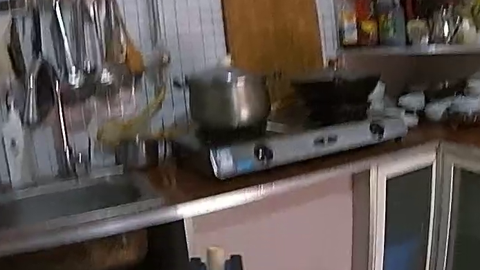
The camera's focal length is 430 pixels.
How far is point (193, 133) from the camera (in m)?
1.310
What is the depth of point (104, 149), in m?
1.405
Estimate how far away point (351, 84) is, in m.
1.303
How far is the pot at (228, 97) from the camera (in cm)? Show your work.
Actual span ≈ 23.2 cm
Opposite edges: (189, 103), (268, 94)
Span in the image = √((268 − 189)² + (103 − 94)²) = 80 px
Distance = focal length × actual span ÷ span in the image = 430 × 23.2 ÷ 80 = 124.7 cm
